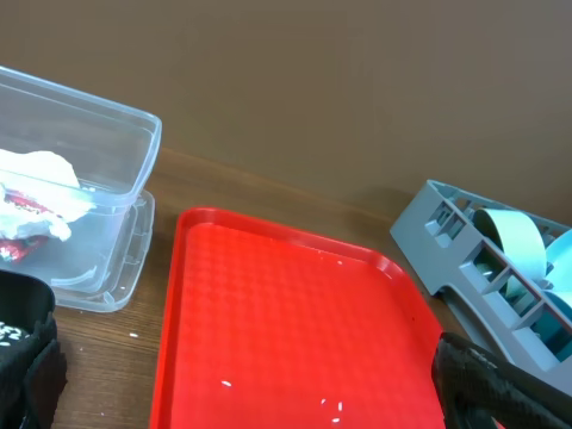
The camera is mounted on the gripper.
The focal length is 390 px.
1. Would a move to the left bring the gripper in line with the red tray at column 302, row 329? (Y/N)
N
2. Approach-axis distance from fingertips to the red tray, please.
Approximately 206 millimeters.
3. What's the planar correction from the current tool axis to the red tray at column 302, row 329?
50 millimeters right; 181 millimeters down.
